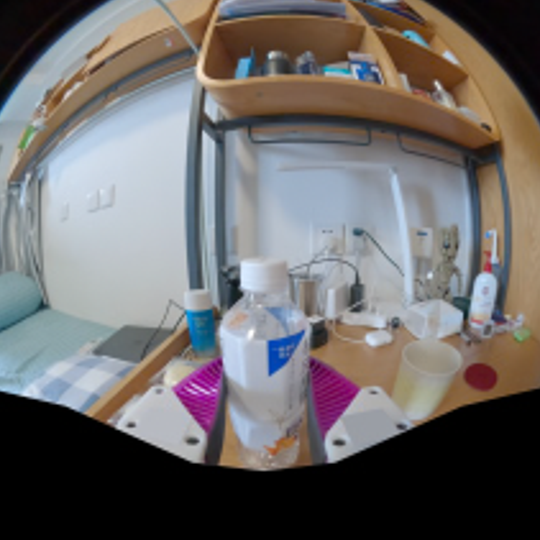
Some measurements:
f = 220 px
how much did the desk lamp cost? Can't tell the lamp's price from a photo.
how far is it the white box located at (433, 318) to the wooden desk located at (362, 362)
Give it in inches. 7.6 in
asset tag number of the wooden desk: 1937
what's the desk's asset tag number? It's 1937.
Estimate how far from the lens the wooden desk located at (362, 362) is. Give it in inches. 13.9 in
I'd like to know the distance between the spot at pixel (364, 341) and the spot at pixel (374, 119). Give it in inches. 20.9 in
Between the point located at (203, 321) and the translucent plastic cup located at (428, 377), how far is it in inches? 13.7 in
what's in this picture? A fisheye view of a cluttered wooden desk with a clear white-capped bottle between the gripper fingers, shelves above and a bed off to the left.
